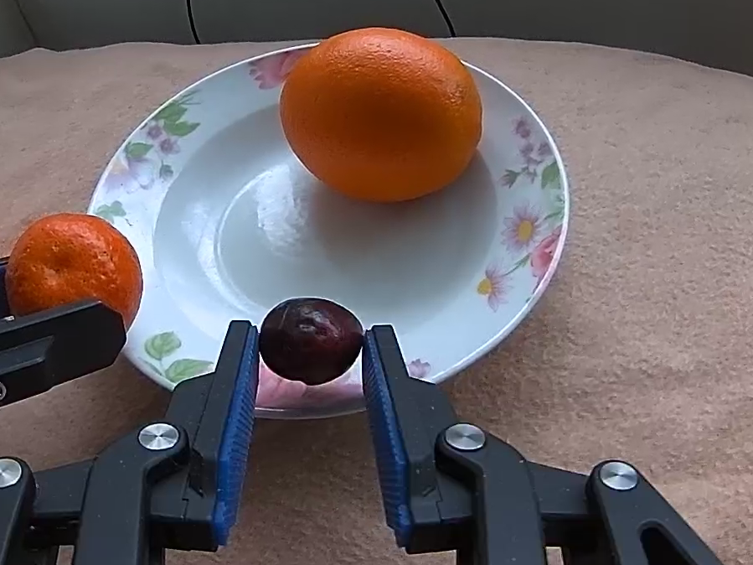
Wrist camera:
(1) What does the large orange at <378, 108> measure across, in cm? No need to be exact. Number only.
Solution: 7
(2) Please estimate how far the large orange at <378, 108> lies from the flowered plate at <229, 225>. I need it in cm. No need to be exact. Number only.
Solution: 8
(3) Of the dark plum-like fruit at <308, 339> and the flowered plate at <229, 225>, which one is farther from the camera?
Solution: flowered plate
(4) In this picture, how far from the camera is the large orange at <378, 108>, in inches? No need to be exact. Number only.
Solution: 6
